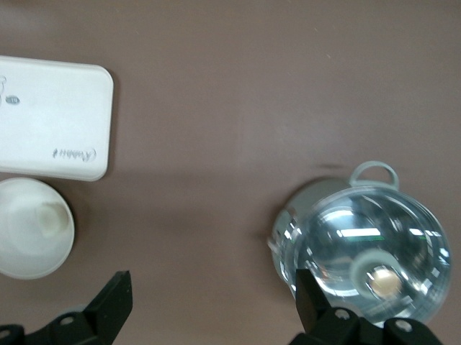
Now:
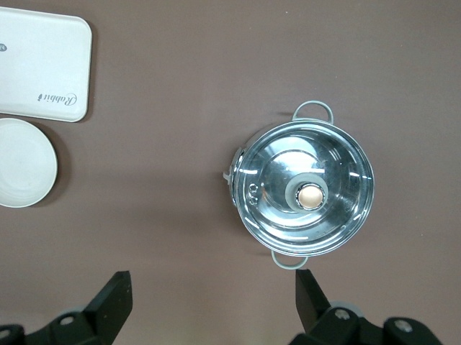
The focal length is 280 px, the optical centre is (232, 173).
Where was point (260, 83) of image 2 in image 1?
[301, 133]
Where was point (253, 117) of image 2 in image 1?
[295, 171]
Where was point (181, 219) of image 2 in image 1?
[214, 285]
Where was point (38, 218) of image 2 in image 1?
[52, 287]
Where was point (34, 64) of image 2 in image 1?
[49, 117]
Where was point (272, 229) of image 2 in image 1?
hidden
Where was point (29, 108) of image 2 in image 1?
[42, 166]
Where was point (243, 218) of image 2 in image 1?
hidden
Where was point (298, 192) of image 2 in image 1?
[369, 275]
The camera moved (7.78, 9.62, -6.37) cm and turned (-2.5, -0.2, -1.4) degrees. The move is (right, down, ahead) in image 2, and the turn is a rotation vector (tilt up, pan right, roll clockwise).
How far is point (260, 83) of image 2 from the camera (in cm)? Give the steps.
Same point in image 1: (301, 133)
Lens distortion: small
With the camera's turn undone = (301, 133) rotated by (2.5, 0.2, 1.4) degrees = (304, 122)
Disparity in x = 304 - 260 = 44 px
Pixels from centre = 304 - 232 = 72 px
Depth = (focal length × move right - pixels from centre × move ahead) / disparity = (280 × 7.78 - 72 × (-6.37)) / 44 = (2178.4 - (-458.64)) / 44 = 2637.04 / 44 = 59.9 cm
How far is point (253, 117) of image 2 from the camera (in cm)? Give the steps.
Same point in image 1: (295, 171)
Lens distortion: small
With the camera's turn undone = (295, 171) rotated by (2.5, 0.2, 1.4) degrees = (296, 160)
Disparity in x = 296 - 253 = 43 px
Pixels from centre = 296 - 232 = 64 px
Depth = (focal length × move right - pixels from centre × move ahead) / disparity = (280 × 7.78 - 64 × (-6.37)) / 43 = (2178.4 - (-407.68)) / 43 = 2586.08 / 43 = 60.1 cm
